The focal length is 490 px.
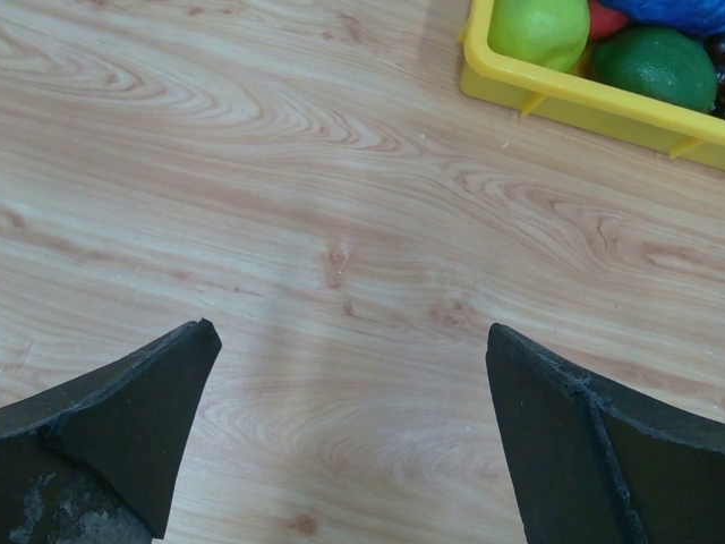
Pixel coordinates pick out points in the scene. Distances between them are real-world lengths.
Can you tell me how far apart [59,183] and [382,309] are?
0.761 feet

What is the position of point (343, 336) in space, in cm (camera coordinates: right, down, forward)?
(-1.3, 4.3, 33.3)

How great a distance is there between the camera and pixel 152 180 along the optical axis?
32.8 cm

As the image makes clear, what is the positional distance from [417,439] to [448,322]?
0.082 m

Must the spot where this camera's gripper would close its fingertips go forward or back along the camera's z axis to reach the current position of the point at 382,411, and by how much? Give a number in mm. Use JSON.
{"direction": "forward", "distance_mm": 181}

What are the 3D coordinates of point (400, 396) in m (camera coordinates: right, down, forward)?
(0.026, 0.084, 0.333)

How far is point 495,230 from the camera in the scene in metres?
0.362

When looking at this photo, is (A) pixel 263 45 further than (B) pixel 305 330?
Yes

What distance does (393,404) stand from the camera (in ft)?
1.088

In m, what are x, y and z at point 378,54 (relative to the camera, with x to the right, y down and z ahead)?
(0.012, -0.163, 0.368)

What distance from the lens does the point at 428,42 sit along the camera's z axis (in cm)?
37.6

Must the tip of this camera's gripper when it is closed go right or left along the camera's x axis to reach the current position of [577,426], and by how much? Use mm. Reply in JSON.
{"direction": "right", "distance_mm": 45}

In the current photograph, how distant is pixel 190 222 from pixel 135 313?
7.0 centimetres

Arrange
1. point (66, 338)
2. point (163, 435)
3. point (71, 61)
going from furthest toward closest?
point (71, 61) → point (66, 338) → point (163, 435)

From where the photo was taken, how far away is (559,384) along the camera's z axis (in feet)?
0.327

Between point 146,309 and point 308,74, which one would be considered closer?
point 146,309

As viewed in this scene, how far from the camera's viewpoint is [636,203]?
15.12 inches

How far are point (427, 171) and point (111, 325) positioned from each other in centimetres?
24.1

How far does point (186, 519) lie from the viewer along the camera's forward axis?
300 millimetres

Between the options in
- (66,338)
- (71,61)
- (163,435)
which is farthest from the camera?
(71,61)

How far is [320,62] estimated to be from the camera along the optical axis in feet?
1.178

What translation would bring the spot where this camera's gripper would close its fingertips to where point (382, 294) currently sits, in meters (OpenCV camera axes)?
(0.019, -0.003, 0.192)

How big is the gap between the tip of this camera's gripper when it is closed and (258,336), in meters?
0.188

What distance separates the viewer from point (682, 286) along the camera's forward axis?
38.0 centimetres

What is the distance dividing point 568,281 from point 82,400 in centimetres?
34.6

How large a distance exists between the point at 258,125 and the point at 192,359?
24.9 cm

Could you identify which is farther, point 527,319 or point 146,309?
point 527,319
